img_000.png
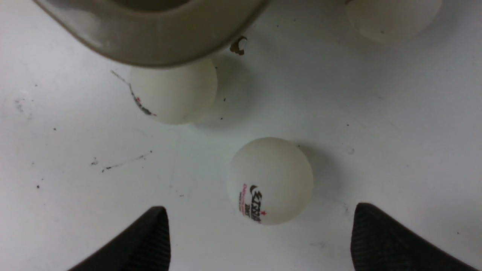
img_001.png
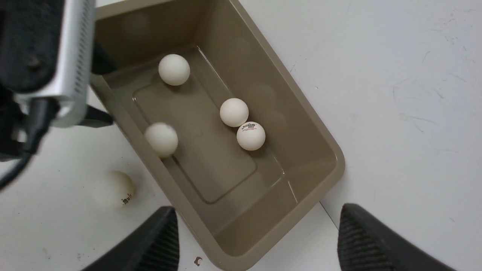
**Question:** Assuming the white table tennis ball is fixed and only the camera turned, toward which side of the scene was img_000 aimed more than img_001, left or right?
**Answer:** Left

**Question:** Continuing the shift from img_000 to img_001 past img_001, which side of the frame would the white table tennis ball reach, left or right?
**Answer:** Left

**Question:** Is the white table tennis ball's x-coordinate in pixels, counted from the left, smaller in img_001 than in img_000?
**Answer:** Yes

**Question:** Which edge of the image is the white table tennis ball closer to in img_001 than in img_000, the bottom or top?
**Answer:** Top

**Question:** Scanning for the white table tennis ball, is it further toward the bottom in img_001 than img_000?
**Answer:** No

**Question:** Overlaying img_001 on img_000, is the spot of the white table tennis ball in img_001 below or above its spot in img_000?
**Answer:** Above

